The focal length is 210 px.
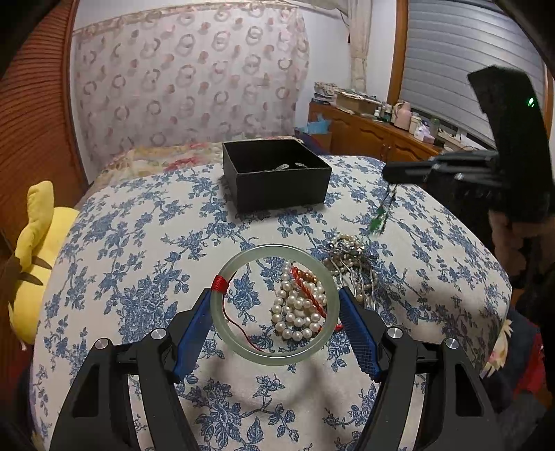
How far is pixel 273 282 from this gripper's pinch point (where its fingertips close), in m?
0.065

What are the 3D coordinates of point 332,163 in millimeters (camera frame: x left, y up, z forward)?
(-120, 157, 432)

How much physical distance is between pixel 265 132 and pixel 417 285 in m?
2.209

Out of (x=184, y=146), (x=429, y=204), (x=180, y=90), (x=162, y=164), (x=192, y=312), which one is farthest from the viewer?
(x=180, y=90)

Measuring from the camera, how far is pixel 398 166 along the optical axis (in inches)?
5.90

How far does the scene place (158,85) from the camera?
4.342 ft

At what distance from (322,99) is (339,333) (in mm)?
2340

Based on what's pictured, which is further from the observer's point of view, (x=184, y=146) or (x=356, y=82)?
(x=356, y=82)

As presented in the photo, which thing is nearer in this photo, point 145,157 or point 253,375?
point 253,375

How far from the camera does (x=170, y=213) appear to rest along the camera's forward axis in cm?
26.0

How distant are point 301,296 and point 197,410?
12.4cm

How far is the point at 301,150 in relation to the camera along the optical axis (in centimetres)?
33.3

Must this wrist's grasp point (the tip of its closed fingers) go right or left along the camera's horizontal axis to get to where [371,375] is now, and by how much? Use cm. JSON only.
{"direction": "right", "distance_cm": 3.6}

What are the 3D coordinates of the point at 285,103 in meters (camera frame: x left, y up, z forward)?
(-0.083, 1.381, 1.912)

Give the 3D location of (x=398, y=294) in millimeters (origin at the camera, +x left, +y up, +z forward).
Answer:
(-126, -60, 190)

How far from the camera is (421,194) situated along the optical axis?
377 millimetres

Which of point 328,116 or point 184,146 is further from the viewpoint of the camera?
point 328,116

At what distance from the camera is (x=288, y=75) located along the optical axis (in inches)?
67.30

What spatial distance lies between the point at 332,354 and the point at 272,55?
2.299 m

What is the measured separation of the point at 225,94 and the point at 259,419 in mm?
2189

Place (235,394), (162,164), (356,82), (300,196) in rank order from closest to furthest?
(235,394) < (300,196) < (162,164) < (356,82)

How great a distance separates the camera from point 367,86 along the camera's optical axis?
5.503ft

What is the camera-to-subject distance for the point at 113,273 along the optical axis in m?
0.178

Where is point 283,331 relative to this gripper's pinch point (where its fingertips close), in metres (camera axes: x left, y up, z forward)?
(-0.005, -0.039, 0.023)

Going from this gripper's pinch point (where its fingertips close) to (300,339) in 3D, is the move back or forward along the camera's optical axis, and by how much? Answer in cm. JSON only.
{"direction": "forward", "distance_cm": 2.0}

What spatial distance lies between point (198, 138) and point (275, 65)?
1.068 metres

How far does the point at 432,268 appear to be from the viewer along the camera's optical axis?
0.219 metres
